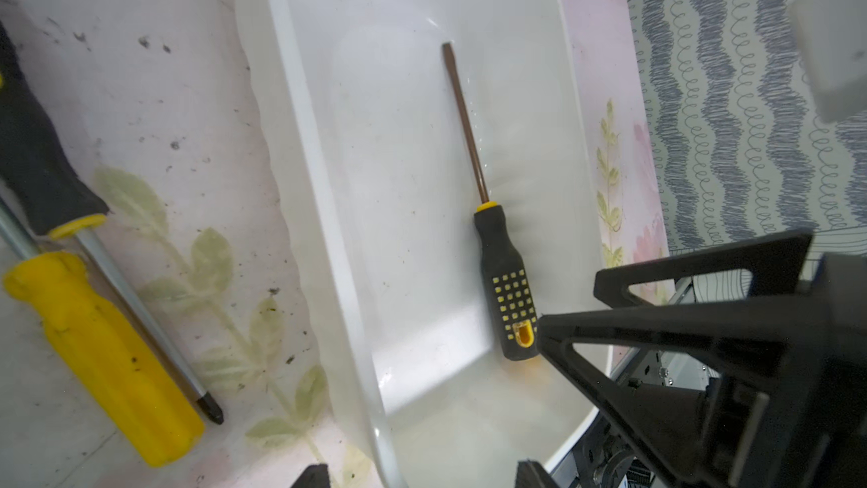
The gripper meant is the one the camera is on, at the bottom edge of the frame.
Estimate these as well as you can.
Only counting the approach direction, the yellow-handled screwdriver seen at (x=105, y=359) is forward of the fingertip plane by 1.8 centimeters.
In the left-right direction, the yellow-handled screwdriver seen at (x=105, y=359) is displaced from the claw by 9.5 centimeters left.
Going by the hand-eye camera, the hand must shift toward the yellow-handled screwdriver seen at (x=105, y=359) up.
